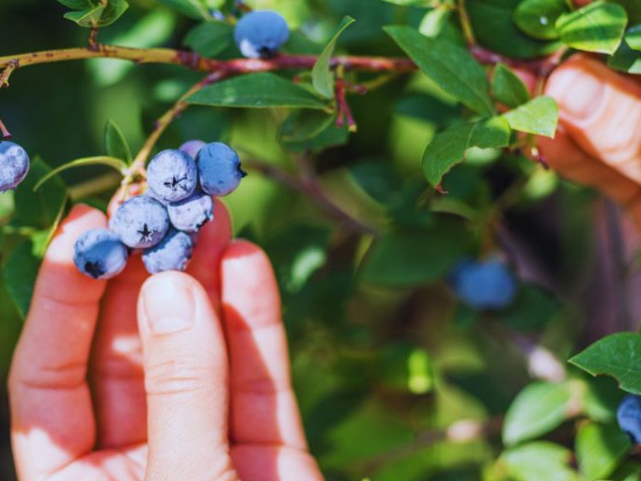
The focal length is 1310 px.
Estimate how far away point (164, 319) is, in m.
0.30
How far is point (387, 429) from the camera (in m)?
0.42
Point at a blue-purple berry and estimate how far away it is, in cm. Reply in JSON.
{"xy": [140, 222], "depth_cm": 29.9}
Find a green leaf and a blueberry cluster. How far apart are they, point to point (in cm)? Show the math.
Green leaf: pixel (257, 94), depth ~ 30.5 cm
Blueberry cluster: pixel (164, 212), depth ~ 30.3 cm
Difference across the image ~ 3.5 cm
Depth difference = 30.5 - 30.3 = 0.2 cm
Straight-line distance = sqrt(difference across the image**2 + depth difference**2) = sqrt(3.5**2 + 0.2**2) = 3.5 cm
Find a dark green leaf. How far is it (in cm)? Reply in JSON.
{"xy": [634, 365], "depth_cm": 30.2}
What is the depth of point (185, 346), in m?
0.30
